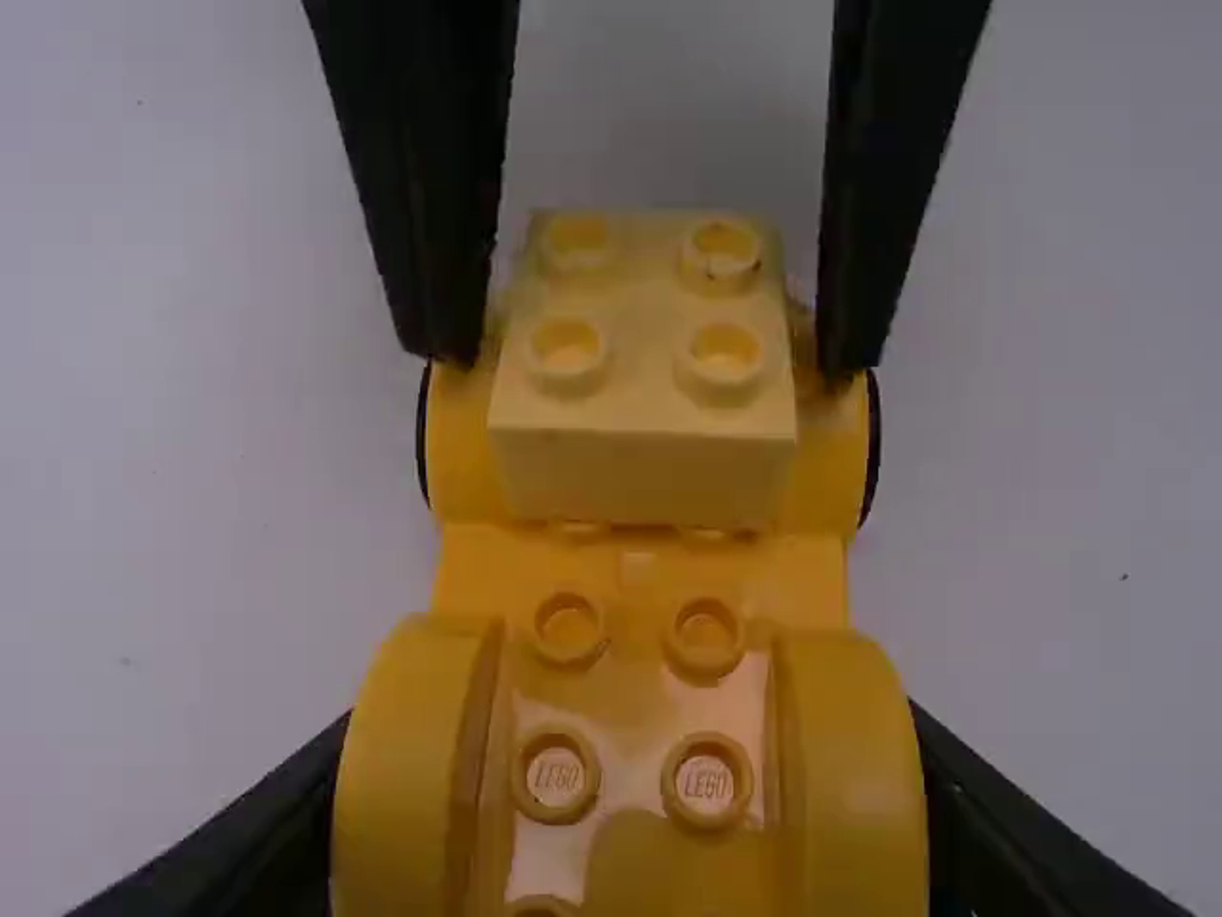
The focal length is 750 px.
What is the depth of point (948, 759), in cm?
7.2
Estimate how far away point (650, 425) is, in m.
0.081
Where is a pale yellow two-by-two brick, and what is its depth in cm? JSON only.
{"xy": [644, 461], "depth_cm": 8.5}
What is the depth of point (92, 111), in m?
0.167
